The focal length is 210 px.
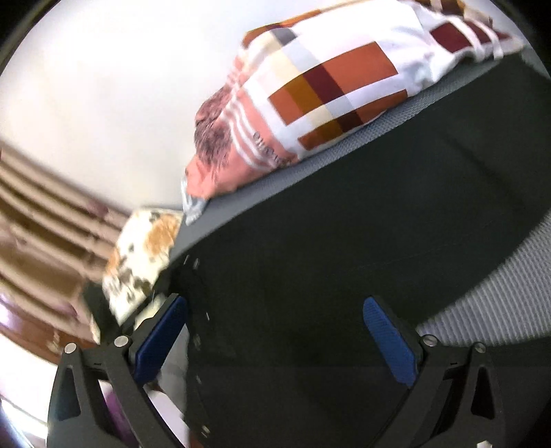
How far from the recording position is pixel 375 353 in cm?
13.4

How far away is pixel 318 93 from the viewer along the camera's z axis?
8.70 inches

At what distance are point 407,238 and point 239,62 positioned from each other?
403 millimetres

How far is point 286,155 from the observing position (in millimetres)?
304

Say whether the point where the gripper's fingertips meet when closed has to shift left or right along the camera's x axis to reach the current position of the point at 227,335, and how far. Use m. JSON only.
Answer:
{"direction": "left", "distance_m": 0.069}

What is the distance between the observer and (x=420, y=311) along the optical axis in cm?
13.0

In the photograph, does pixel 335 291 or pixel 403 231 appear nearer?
pixel 403 231

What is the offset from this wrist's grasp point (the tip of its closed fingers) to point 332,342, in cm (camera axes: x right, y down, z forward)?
(5.1, 6.1, 4.0)

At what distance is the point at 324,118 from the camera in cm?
23.9

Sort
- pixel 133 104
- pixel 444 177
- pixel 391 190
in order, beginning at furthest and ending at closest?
pixel 133 104, pixel 391 190, pixel 444 177

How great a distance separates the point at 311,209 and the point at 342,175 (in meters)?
0.061

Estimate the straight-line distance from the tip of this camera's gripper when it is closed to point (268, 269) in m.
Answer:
0.151

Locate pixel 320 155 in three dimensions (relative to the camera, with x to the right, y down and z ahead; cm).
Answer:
(7.0, -12.0, 30.3)

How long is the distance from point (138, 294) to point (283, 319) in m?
0.624

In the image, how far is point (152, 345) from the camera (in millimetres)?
68

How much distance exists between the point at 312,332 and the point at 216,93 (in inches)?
19.59

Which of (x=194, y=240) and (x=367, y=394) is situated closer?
(x=367, y=394)

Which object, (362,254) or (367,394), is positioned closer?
(367,394)

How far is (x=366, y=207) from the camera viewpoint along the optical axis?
0.211 m

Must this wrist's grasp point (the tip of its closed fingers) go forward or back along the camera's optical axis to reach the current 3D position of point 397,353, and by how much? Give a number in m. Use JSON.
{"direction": "back", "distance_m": 0.062}

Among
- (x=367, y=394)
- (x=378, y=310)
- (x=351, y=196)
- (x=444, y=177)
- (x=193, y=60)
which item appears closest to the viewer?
(x=378, y=310)

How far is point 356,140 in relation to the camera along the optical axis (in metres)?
0.259

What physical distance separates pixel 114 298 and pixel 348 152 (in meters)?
0.844

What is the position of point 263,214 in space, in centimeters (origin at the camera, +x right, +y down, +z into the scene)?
(-1.8, -3.2, 34.5)

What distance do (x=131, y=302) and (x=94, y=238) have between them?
1.568ft

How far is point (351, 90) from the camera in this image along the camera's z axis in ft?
0.672

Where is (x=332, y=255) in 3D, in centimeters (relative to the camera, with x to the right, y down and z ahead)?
(6.1, 2.3, 21.7)
